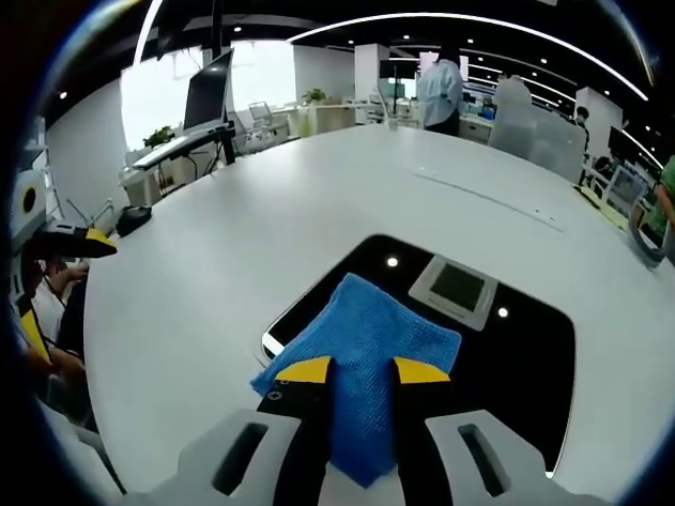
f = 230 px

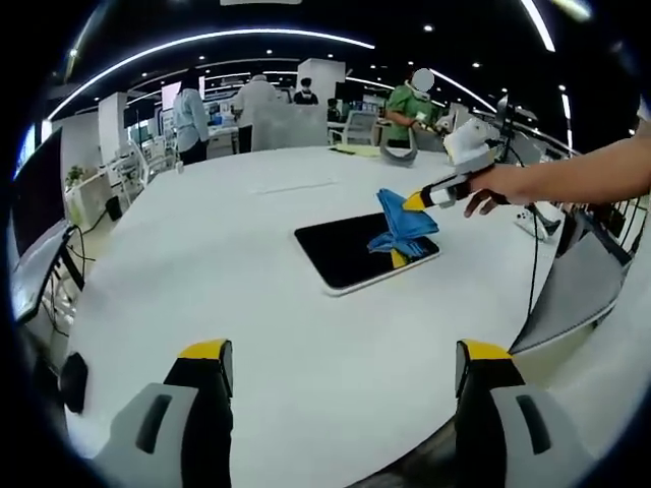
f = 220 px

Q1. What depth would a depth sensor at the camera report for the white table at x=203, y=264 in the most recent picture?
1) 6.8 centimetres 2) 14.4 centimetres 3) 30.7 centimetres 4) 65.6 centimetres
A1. 3)

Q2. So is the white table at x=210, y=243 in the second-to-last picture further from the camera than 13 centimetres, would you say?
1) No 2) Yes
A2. 2)

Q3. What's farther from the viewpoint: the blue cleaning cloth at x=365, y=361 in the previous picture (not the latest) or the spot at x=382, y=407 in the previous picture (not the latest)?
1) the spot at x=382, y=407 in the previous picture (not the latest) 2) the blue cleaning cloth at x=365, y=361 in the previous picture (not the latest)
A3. 2)

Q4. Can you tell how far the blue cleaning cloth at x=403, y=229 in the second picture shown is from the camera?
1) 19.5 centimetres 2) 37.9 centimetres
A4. 2)

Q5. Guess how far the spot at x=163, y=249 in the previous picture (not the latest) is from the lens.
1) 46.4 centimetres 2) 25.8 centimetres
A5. 2)

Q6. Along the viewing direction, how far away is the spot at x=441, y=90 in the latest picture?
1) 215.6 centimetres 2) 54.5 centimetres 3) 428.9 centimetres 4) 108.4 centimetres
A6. 3)

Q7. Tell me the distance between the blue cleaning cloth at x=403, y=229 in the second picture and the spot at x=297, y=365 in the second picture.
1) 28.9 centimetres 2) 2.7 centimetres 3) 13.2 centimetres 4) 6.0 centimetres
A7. 1)

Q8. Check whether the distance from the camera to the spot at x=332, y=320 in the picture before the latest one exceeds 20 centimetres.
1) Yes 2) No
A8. 2)

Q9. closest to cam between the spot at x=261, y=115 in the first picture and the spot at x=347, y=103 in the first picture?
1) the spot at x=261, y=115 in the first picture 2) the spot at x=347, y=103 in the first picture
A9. 1)

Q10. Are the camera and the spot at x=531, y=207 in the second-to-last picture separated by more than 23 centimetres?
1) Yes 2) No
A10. 1)

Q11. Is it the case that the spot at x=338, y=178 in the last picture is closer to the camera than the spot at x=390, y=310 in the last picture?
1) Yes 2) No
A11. 2)

